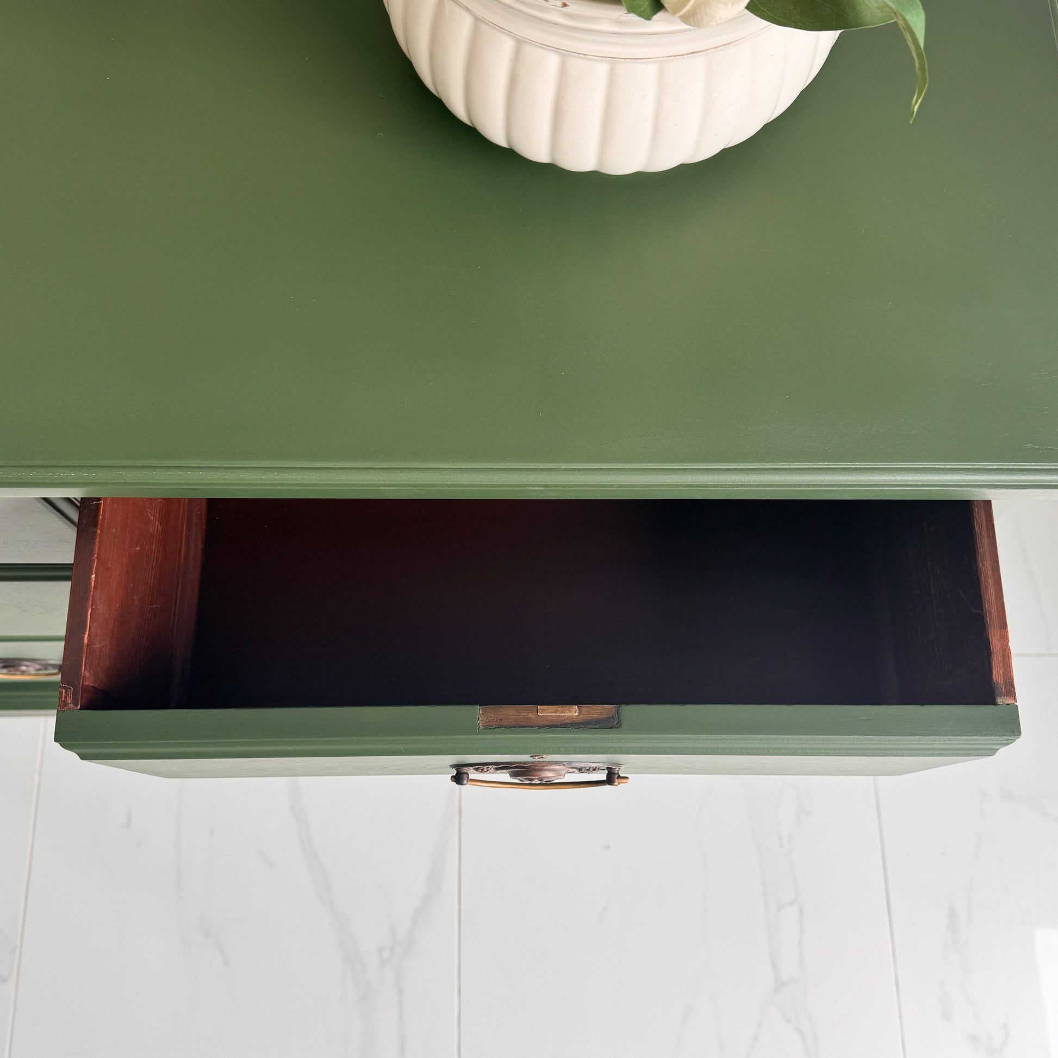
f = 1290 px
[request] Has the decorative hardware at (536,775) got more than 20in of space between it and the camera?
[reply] yes
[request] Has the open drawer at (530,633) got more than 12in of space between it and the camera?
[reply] yes
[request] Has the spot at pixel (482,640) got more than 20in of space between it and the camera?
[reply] yes
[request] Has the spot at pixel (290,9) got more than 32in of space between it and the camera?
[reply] no
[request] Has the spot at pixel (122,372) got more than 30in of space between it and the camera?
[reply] no
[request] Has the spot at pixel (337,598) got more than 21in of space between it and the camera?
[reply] yes
